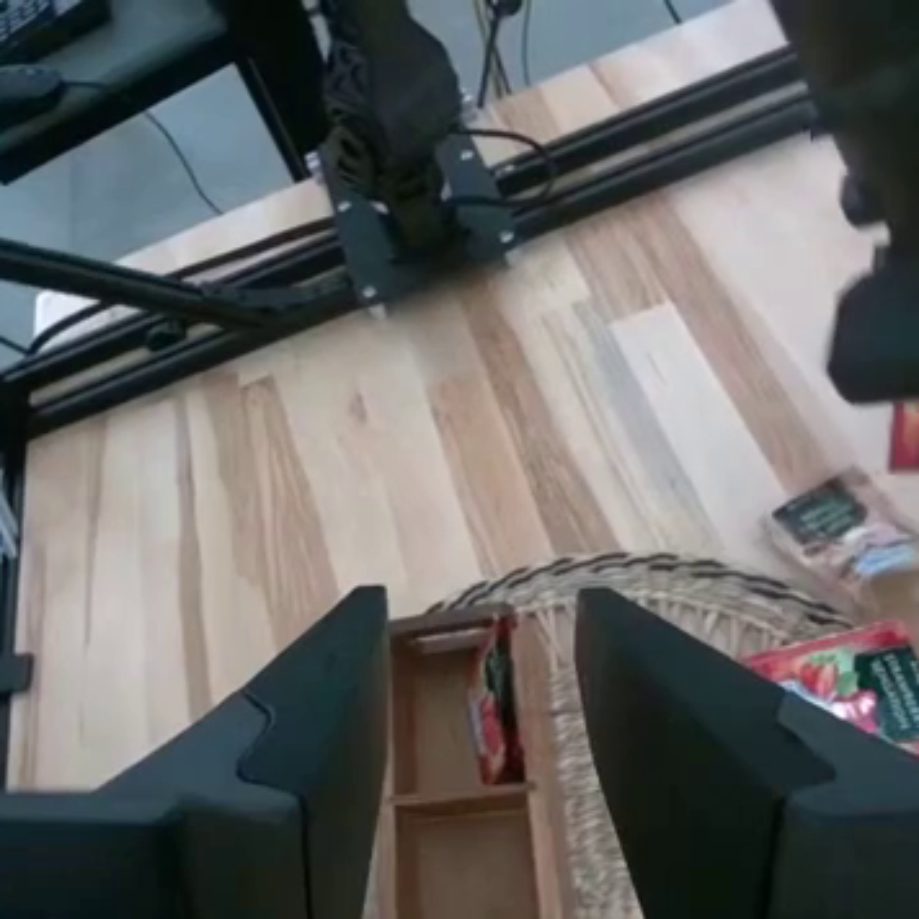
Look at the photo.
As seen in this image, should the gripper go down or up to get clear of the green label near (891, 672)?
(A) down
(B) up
B
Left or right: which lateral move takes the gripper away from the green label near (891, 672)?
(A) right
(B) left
B
